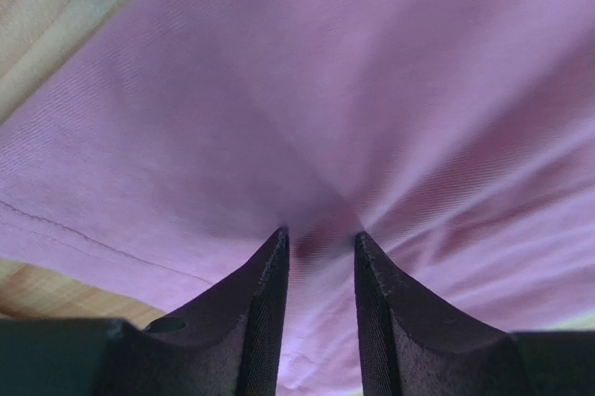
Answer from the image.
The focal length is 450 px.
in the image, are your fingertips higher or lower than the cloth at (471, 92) Lower
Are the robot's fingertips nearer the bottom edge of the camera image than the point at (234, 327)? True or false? False
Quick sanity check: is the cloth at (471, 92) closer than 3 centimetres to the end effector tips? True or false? False
